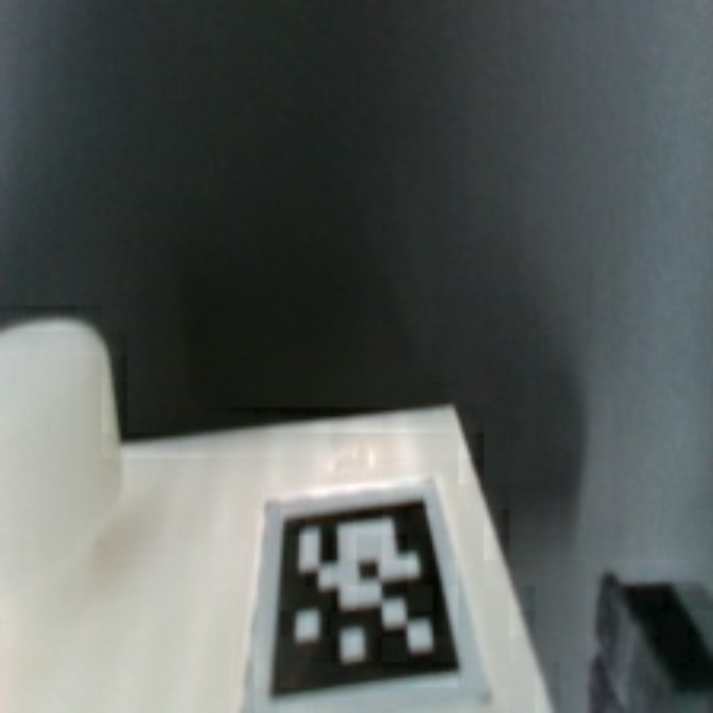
Input: From the spot at pixel (523, 479), how far is the spot at pixel (469, 186)? Give it in centimetres. Roughly is fine. Digits only.
Output: 3
Input: What's the depth of the spot at pixel (351, 628) in this frame? Give it in centimetres. Roughly is fine. Digits only.
Output: 6
Input: Checking: how far is the spot at pixel (459, 335) from my camera right now? Give it in centimetres. Roughly is fine. Digits only.
Output: 8
